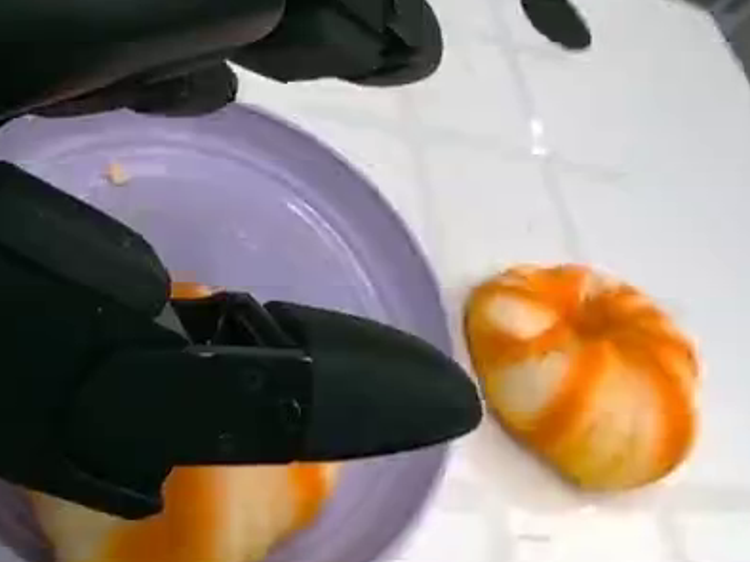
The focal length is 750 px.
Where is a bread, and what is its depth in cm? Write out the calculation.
Position in the image: (185, 532)
Edges: (46, 540), (297, 532)
Size in the image = sqrt((297 - 46)^2 + (540 - 532)^2) = 251 px
Real size: about 7.2 cm
Distance = focal length * real size / size in the image = 750 * 7.2 / 251 = 21.5 cm
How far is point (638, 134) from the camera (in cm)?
47.3
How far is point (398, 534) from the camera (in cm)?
23.8
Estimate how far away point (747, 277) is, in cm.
43.5
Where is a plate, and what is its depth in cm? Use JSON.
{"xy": [290, 204], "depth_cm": 32.2}
